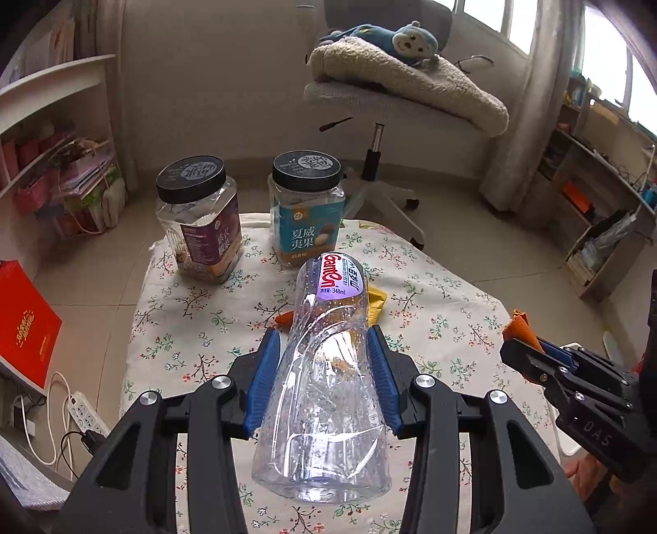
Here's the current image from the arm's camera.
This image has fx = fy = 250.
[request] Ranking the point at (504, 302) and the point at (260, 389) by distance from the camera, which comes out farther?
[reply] The point at (504, 302)
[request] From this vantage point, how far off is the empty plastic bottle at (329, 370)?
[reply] 0.092 m
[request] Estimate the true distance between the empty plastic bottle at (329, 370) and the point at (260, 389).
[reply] 0.027 m
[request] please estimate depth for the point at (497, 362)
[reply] 0.311 m
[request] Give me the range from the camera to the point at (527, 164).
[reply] 0.994 m
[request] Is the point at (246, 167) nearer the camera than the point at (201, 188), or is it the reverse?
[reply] The point at (201, 188)
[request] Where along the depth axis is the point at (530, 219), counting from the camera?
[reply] 1.210 m
